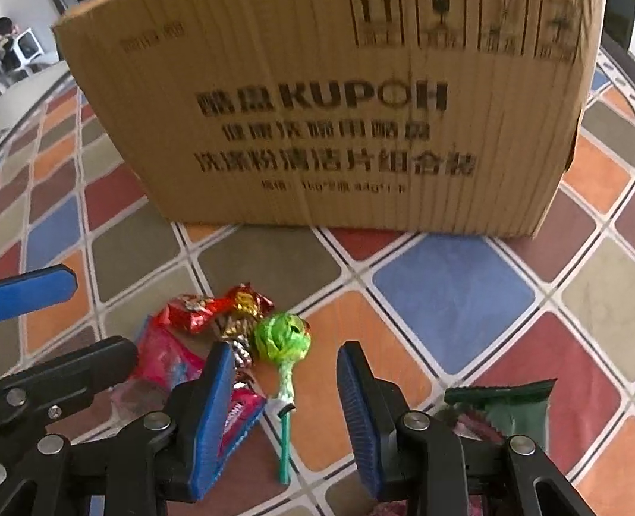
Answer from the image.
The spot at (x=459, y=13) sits 9 cm from the camera.
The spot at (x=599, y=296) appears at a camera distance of 16 cm.
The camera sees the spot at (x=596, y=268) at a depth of 17 cm.
